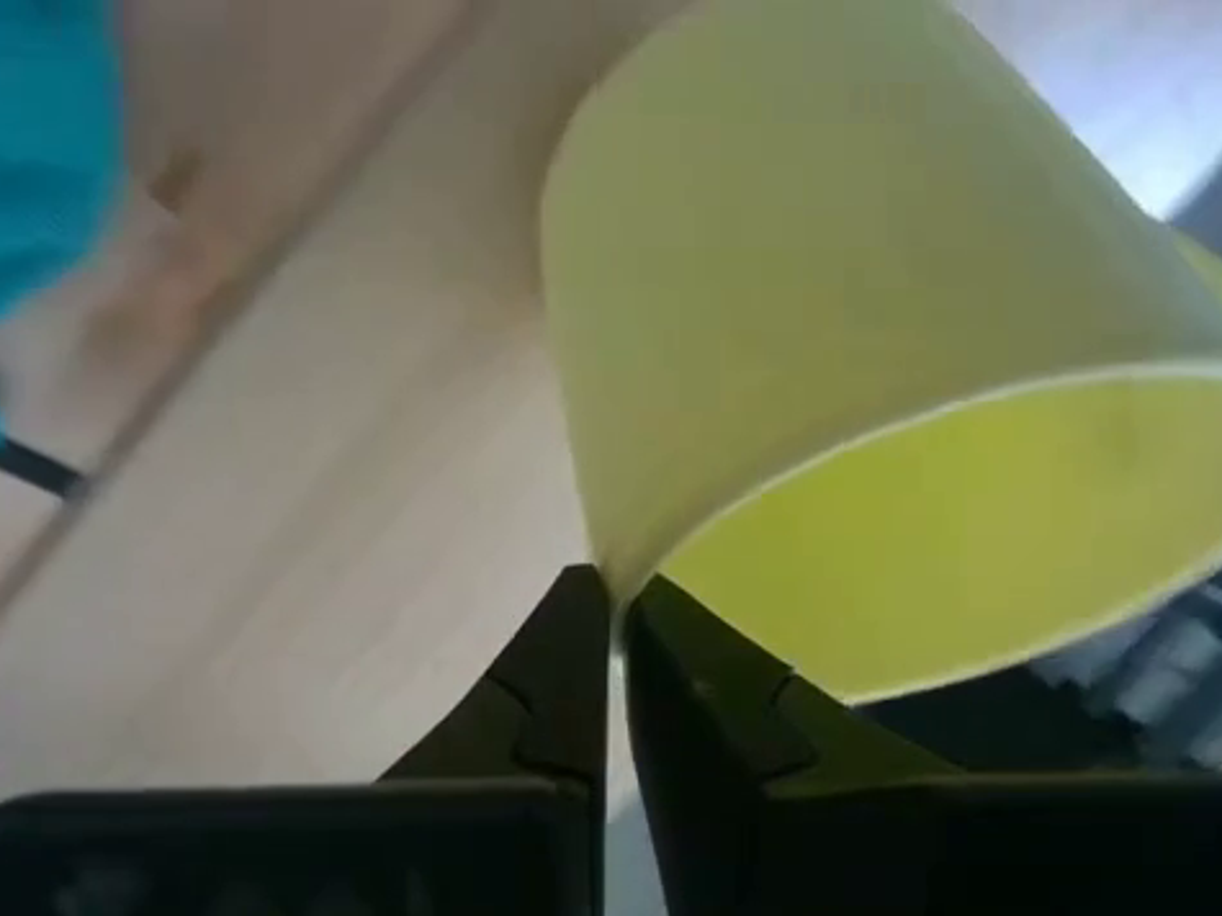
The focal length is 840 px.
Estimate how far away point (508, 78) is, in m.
0.144
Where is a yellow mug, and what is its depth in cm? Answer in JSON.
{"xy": [911, 454], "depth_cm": 14.8}
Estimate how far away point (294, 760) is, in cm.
19.9
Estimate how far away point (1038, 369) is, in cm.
7.7
